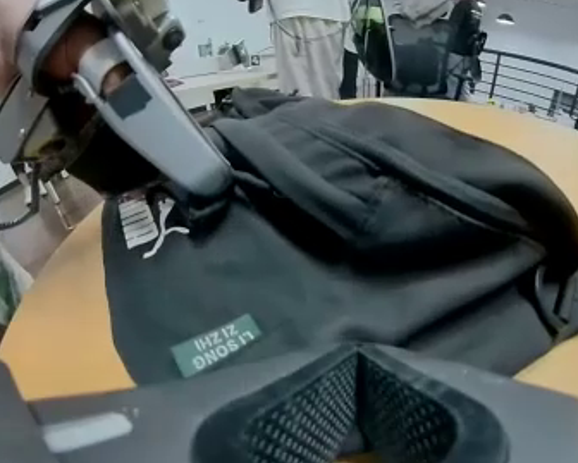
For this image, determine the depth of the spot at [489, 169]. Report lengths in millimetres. Approx. 82 mm
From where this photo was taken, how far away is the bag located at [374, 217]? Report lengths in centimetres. Approx. 10.8 cm
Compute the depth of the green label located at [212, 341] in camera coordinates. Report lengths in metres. Approx. 0.105 m
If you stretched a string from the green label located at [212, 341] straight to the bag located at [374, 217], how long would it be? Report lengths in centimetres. Approx. 8.5 cm
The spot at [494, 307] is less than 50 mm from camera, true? Nope
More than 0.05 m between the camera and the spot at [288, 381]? Yep
